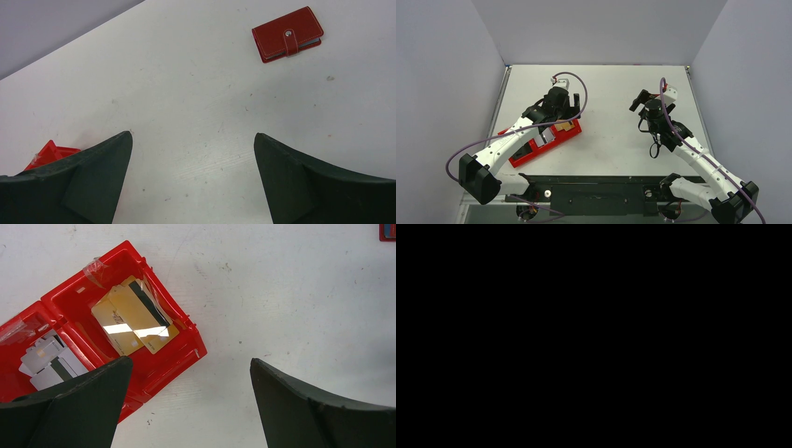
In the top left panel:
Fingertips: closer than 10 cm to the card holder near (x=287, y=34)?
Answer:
Nope
